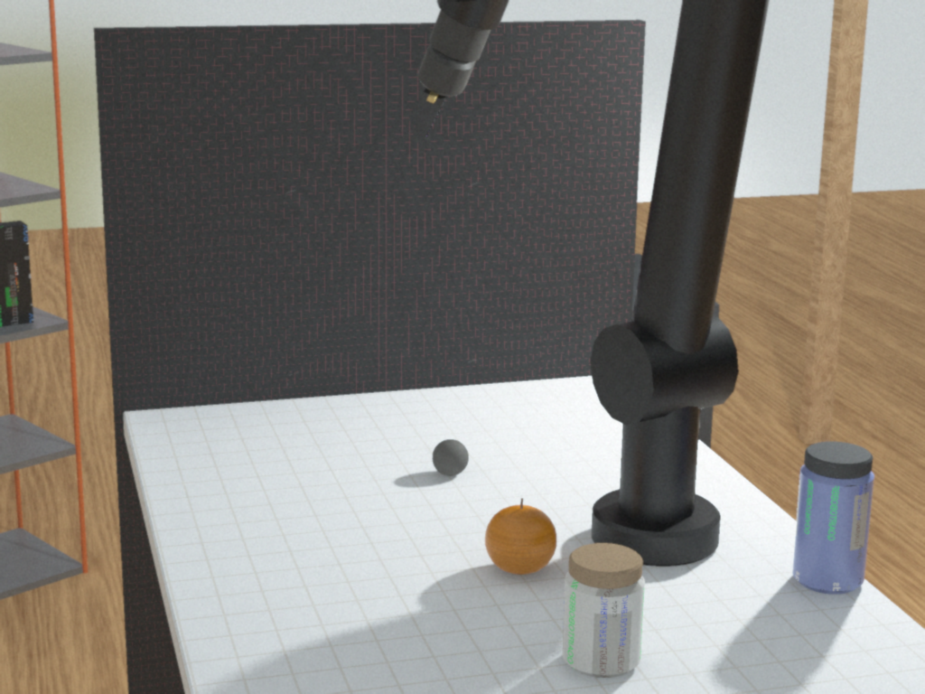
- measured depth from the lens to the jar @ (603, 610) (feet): 4.3
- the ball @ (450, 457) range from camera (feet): 5.7
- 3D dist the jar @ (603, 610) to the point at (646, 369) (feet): 0.9
